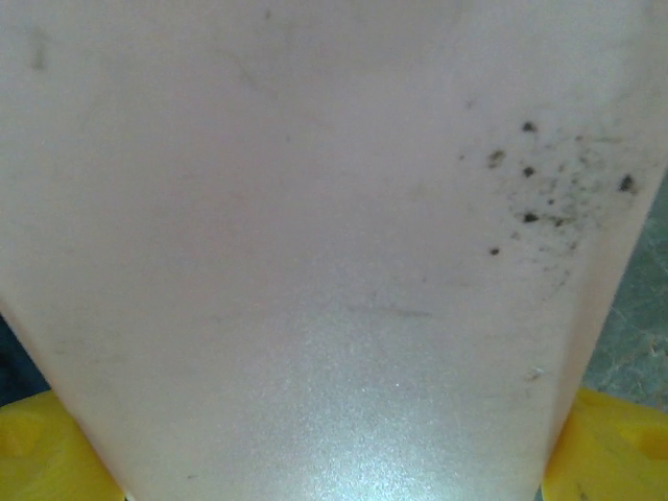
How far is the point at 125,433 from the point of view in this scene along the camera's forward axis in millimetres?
68

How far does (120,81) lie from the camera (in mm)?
45

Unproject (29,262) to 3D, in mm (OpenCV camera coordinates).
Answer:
(-42, 2, 55)

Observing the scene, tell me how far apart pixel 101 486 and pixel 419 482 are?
0.056m

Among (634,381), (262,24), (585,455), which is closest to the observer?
(262,24)

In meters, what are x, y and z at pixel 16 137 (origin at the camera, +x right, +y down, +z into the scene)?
(-0.037, -0.013, 0.047)

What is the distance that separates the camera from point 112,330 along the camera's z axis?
0.060 meters

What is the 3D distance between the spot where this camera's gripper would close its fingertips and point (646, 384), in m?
0.112

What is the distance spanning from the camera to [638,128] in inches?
1.91

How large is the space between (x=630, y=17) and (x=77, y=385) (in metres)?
0.089

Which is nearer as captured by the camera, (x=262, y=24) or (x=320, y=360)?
(x=262, y=24)

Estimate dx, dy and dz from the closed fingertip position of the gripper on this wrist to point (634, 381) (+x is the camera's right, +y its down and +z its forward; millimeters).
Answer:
(99, 10, 42)

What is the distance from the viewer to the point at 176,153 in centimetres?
4.9

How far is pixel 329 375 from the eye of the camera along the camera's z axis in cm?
6.6

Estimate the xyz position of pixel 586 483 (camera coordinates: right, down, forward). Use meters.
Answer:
(0.038, 0.036, 0.062)

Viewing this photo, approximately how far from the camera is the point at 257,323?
6.1cm

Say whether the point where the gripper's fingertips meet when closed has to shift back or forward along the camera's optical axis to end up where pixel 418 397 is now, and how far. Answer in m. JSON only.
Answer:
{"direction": "back", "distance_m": 0.025}

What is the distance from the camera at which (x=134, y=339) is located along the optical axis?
0.061 metres

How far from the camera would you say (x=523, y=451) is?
74 millimetres

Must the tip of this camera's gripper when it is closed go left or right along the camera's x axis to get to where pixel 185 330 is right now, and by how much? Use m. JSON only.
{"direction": "left", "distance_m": 0.023}

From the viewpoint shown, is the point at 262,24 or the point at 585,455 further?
the point at 585,455

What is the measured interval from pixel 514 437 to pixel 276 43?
2.89 inches

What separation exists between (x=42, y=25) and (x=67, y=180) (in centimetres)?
1.7

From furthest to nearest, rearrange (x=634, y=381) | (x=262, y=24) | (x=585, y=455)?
1. (x=634, y=381)
2. (x=585, y=455)
3. (x=262, y=24)

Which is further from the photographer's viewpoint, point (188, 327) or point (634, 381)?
point (634, 381)
